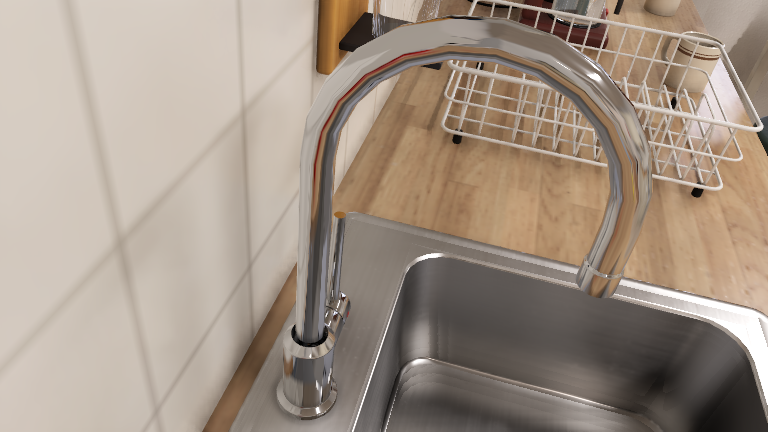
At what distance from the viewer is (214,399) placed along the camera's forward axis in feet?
1.70

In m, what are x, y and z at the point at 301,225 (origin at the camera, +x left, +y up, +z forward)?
(0.056, -0.006, 0.412)

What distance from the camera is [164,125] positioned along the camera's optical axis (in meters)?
0.33

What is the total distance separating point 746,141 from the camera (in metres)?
1.02

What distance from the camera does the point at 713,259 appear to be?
29.91 inches

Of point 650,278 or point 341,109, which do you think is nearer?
point 341,109

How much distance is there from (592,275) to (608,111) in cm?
11.1

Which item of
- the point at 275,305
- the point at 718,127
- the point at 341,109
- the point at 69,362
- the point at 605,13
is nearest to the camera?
the point at 69,362

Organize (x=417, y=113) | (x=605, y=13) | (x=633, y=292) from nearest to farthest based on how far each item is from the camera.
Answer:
(x=633, y=292) < (x=417, y=113) < (x=605, y=13)

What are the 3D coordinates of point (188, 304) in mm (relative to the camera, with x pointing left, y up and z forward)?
(134, -61, 418)

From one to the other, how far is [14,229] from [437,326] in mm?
589

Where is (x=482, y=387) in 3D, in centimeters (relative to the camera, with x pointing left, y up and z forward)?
(-12.6, -21.9, 77.8)

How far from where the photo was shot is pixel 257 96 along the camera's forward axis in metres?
0.45

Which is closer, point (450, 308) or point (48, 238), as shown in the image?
point (48, 238)

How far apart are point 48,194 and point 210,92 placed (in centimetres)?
14.3

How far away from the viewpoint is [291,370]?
0.49 meters

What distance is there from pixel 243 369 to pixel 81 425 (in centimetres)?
24.1

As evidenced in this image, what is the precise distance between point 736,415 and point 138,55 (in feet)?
2.14

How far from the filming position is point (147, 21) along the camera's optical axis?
29.2cm

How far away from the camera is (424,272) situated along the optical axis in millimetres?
717

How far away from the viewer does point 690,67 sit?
41.45 inches

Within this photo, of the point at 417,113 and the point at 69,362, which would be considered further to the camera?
the point at 417,113

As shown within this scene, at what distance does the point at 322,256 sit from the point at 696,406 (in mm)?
527
